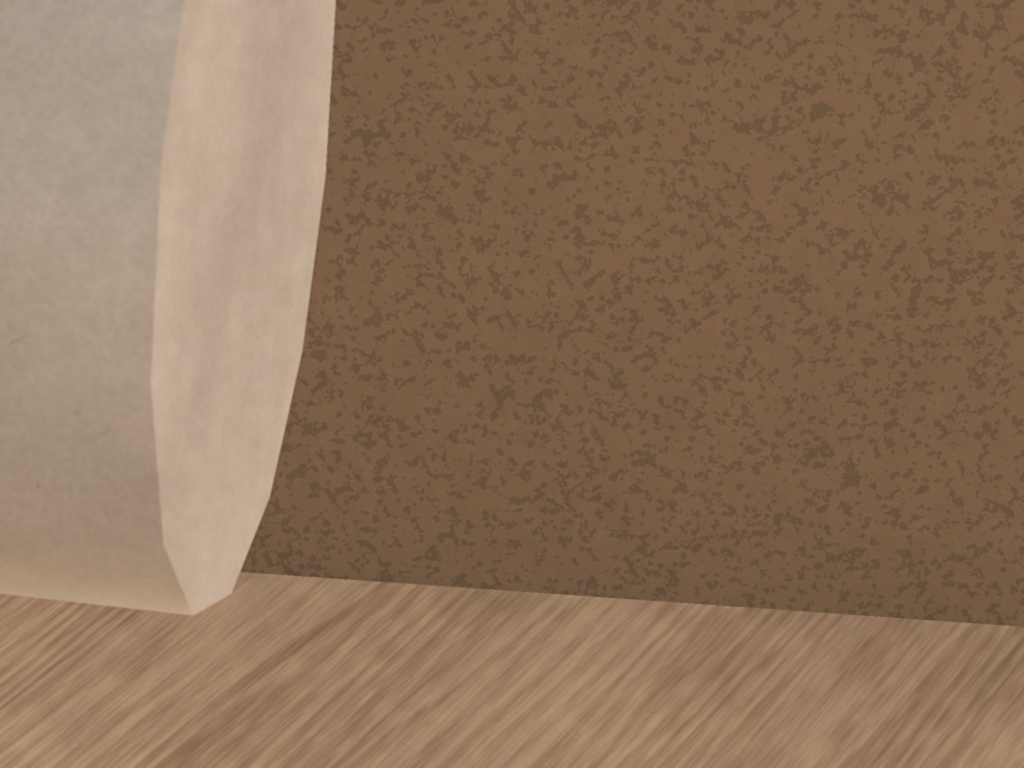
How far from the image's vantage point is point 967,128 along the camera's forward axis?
2.473 ft

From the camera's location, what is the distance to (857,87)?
0.751m

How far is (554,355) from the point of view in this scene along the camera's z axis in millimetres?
786

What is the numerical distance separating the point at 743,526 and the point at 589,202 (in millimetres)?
90

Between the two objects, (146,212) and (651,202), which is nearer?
(146,212)

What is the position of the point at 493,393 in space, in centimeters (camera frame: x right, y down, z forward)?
(-0.4, 0.2, 79.2)

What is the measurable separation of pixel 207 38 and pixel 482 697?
16.51 inches

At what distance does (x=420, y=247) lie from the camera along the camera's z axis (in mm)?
776

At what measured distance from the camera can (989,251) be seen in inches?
30.22

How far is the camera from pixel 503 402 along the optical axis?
793 mm

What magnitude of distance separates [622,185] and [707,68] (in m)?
0.034

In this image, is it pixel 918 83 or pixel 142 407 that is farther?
pixel 918 83

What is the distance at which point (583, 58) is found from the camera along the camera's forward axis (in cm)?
75.2

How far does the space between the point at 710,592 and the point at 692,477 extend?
0.103 feet

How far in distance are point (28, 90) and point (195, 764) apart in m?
0.407

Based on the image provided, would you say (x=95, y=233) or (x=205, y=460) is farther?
(x=205, y=460)

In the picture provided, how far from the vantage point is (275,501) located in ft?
2.655

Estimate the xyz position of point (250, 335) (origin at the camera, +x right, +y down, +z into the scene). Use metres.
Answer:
(-0.032, -0.006, 0.416)

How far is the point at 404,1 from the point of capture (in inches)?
29.45

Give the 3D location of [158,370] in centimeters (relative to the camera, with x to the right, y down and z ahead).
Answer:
(-3.7, -0.1, 36.4)

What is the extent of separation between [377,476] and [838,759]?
12.8 centimetres

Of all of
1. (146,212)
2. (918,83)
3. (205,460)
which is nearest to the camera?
(146,212)

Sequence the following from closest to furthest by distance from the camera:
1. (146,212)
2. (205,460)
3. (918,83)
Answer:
1. (146,212)
2. (205,460)
3. (918,83)
